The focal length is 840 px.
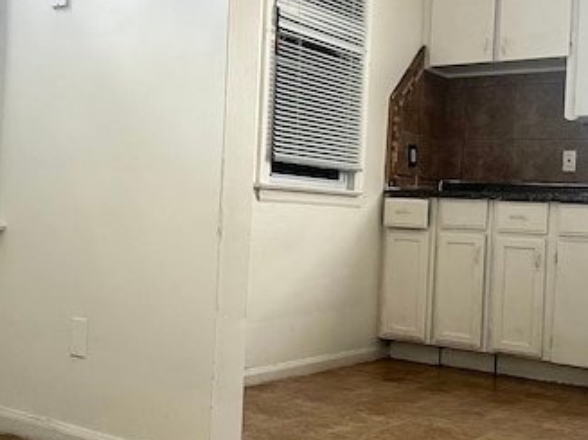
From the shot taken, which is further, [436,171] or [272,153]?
[436,171]

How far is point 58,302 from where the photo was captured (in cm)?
268

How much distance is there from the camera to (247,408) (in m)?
3.24

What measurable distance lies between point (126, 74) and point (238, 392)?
984 millimetres

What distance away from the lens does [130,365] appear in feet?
8.08

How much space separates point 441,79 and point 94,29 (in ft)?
9.48

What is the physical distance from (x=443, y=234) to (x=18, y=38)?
2407 mm

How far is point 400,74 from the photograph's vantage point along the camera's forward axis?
4.69 metres

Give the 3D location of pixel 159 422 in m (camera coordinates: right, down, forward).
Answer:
(-0.38, 0.57, 2.38)

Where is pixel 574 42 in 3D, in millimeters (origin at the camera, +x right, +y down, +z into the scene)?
(1464, -928, 4328)

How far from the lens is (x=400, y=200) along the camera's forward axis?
4.54 meters

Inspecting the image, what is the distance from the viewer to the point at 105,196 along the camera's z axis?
256 centimetres

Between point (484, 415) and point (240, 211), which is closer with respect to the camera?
point (240, 211)

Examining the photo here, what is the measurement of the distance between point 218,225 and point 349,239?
214 cm

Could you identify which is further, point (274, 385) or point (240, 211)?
point (274, 385)

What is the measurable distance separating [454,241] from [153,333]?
7.62 ft

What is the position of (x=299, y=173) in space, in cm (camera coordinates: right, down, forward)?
(3, -23, 417)

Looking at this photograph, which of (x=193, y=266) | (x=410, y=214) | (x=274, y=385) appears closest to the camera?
(x=193, y=266)

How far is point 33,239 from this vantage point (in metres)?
2.78

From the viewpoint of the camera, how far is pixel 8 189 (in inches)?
113

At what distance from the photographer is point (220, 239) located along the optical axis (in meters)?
2.28

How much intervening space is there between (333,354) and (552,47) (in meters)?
1.99

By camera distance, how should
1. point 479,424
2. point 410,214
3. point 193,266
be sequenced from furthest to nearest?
point 410,214
point 479,424
point 193,266
